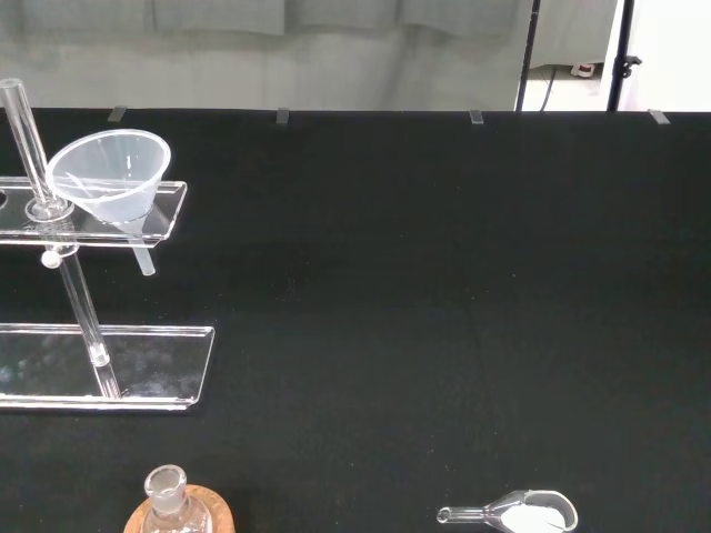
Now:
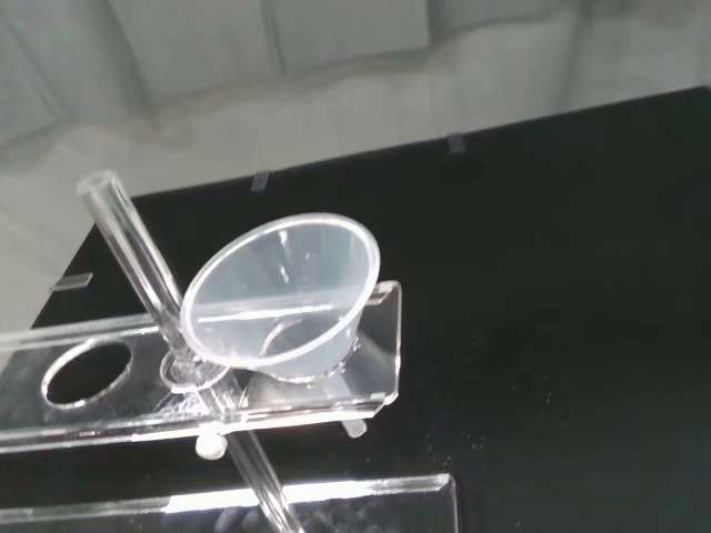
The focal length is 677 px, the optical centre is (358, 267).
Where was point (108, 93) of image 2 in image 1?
out of view
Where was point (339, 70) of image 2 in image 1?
[205, 38]
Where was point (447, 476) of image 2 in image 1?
[210, 328]
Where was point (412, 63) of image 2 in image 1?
[268, 47]
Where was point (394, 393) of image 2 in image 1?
[167, 235]
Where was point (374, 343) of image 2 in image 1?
[162, 211]
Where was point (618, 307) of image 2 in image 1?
[354, 246]
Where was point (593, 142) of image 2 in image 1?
[379, 137]
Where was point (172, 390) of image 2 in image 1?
[31, 219]
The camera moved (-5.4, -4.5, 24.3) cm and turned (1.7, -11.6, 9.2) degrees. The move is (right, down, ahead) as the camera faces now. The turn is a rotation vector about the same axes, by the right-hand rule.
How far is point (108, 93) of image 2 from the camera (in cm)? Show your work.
Match in image 1: out of view, so can't triangulate
Estimated depth ≈ 104.5 cm
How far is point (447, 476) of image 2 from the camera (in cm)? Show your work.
Match in image 1: (210, 328)
Lens distortion: small
With the camera's turn undone = (210, 328) rotated by (-1.7, 11.6, -9.2) degrees = (361, 358)
Shift in y = 358 - 476 = -118 px
Pixels from centre = 358 - 267 = 91 px
Depth = (focal length × move down - pixels from centre × move ahead) / shift = (677 × (-4.5) - 91 × 24.3) / (-118) = (-3046.5 - 2211.3) / (-118) = -5257.8 / (-118) = 44.6 cm
